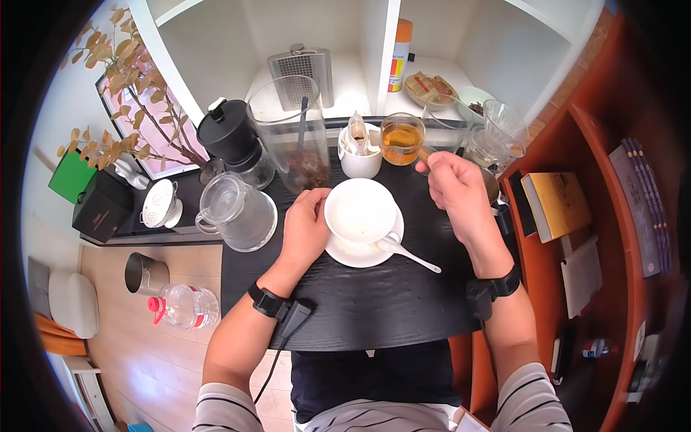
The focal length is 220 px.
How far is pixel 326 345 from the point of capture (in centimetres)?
32.0

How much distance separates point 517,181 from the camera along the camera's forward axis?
48.8 cm

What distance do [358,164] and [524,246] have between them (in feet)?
1.540

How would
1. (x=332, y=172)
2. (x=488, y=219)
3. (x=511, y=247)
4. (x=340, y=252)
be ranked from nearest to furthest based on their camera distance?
1. (x=488, y=219)
2. (x=340, y=252)
3. (x=332, y=172)
4. (x=511, y=247)

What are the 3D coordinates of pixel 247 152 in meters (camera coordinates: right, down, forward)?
(-0.188, -0.121, 0.327)

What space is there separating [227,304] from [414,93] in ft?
1.910

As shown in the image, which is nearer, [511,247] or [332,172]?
[332,172]

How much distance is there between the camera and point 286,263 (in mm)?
304

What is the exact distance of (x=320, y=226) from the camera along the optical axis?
12.87 inches

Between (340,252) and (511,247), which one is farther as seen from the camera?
(511,247)

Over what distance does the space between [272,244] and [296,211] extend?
9.3 cm

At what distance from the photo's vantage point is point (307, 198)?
334mm

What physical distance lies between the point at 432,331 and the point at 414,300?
0.067 m

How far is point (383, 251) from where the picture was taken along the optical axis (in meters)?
0.364

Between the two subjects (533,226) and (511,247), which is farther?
(511,247)

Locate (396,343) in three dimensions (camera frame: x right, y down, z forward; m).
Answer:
(0.061, 0.197, 0.322)

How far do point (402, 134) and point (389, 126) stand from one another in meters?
0.039

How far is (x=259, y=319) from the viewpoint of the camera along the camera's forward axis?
27.6 cm

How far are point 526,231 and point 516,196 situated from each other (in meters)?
0.100

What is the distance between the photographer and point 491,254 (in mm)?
237

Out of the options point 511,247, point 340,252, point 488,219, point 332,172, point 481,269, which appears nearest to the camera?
point 488,219

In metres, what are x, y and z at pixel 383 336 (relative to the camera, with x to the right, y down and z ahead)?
(0.041, 0.185, 0.329)

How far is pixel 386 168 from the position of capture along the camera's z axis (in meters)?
0.434
